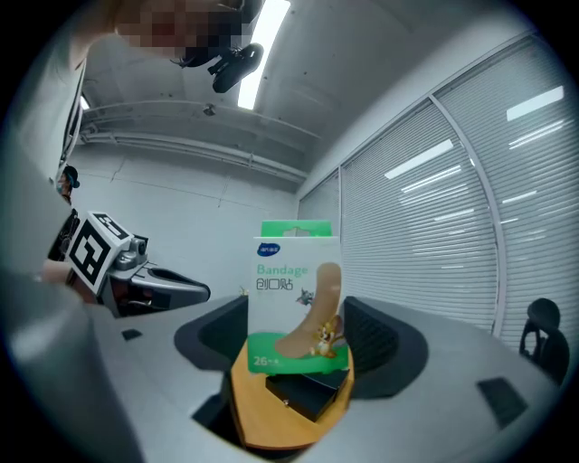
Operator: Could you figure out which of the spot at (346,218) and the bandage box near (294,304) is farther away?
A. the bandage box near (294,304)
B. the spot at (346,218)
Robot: B
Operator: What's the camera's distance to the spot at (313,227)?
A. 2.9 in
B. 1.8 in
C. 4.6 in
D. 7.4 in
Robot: C
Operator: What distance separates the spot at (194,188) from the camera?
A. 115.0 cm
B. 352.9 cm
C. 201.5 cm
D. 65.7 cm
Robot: C
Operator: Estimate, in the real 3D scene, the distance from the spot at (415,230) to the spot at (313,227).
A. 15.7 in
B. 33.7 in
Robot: B
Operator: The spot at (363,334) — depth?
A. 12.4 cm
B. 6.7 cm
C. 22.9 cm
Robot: B
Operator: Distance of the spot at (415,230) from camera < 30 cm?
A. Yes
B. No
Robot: B
